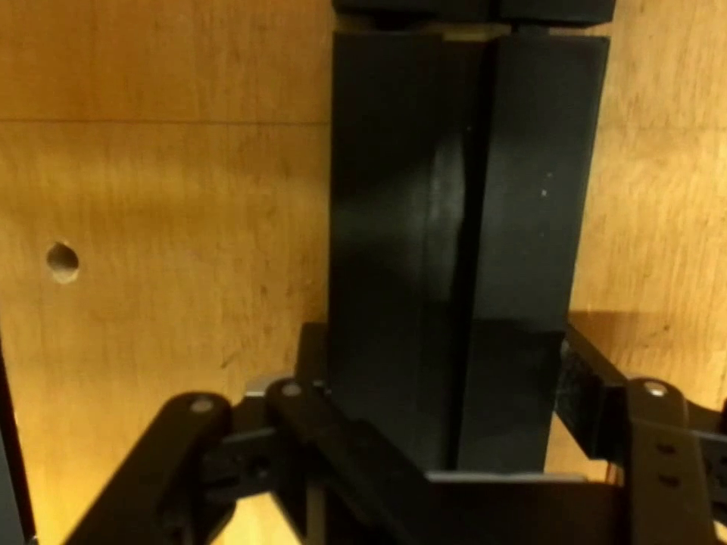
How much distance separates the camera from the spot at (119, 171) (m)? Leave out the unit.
0.152
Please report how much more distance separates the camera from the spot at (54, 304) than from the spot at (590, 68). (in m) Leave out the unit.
0.030
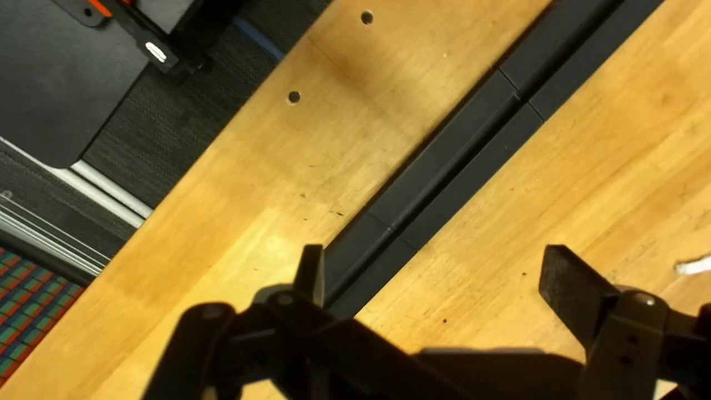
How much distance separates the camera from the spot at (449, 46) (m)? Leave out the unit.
0.320
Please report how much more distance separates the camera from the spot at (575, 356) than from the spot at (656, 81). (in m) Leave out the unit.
0.111
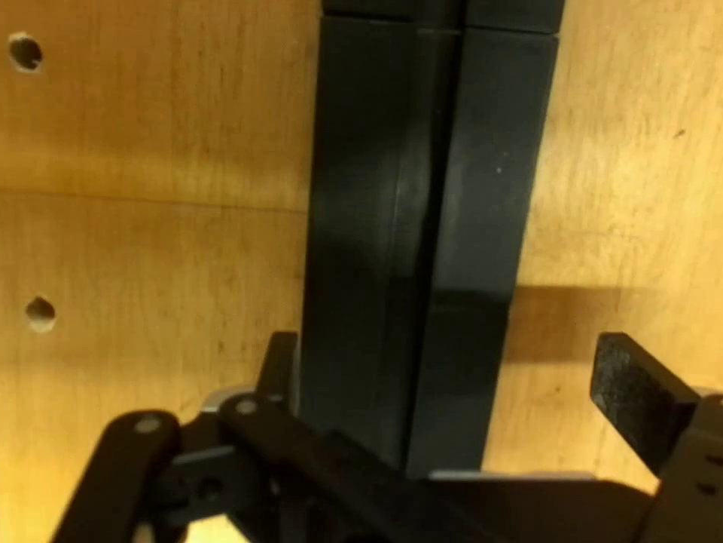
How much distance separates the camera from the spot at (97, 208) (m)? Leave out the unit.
0.171
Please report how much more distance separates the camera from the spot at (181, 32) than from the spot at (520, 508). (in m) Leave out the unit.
0.071
